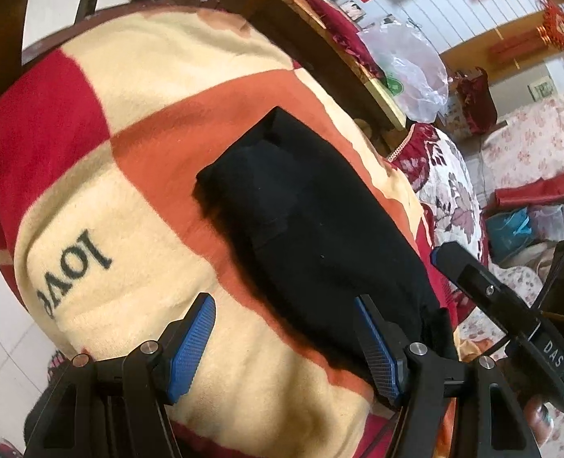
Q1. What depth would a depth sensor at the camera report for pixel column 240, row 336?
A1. around 13.8 cm

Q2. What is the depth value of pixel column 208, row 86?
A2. around 17.2 cm

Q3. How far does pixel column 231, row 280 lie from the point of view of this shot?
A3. around 14.9 cm

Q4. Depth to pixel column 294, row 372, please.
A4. around 15.0 cm

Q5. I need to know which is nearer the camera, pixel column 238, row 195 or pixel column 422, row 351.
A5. pixel column 422, row 351

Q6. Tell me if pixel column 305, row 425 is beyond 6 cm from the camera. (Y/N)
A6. Y

